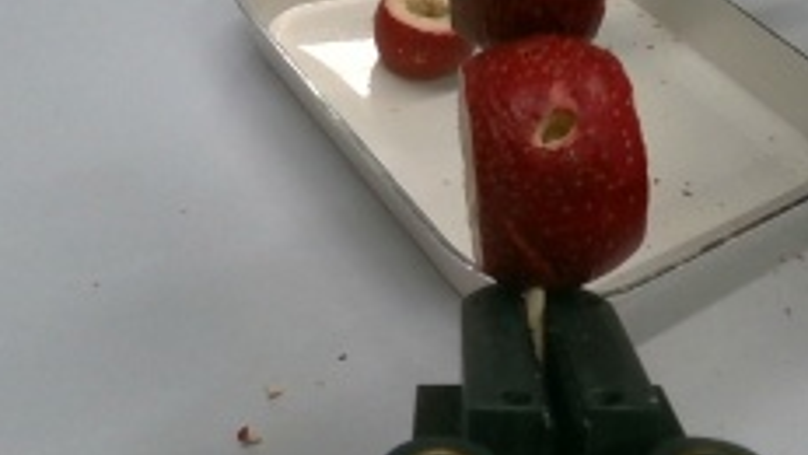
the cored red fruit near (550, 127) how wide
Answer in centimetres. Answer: about 2.2 centimetres
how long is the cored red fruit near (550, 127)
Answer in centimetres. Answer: about 3.0 centimetres
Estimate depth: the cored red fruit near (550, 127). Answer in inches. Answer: about 3.4 inches
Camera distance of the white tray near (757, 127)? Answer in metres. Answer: about 0.234 metres
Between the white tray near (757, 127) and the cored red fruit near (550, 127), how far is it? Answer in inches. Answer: about 6.8 inches
